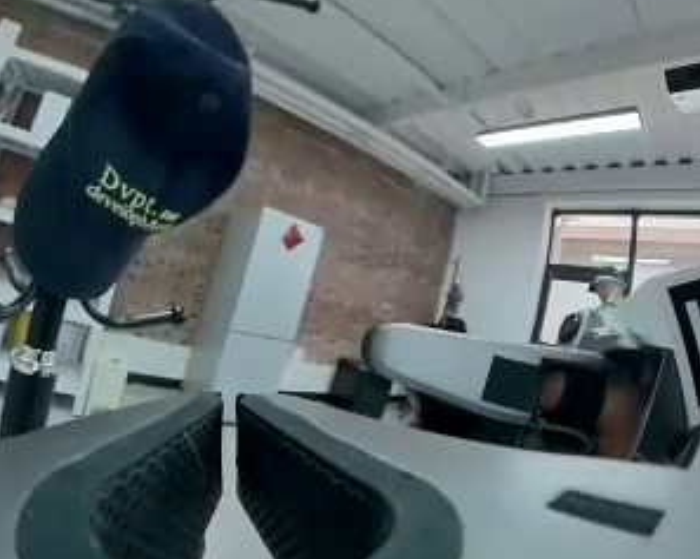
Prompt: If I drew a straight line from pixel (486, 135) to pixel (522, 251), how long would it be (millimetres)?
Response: 1884

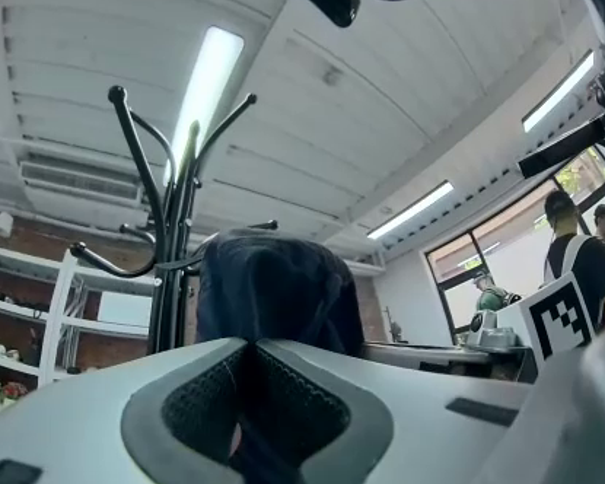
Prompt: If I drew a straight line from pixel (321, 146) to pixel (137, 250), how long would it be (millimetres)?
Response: 2313

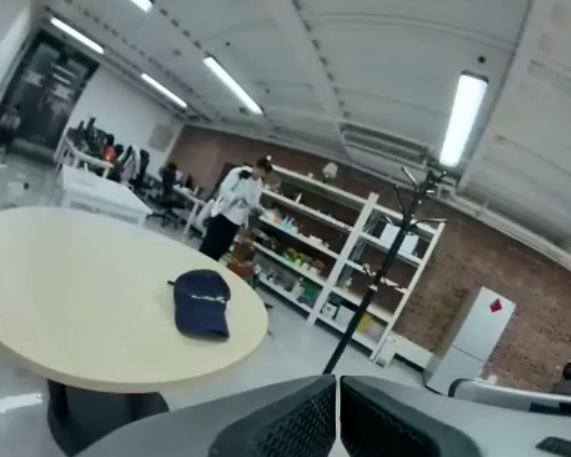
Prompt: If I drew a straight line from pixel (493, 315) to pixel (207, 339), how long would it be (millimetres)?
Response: 3016

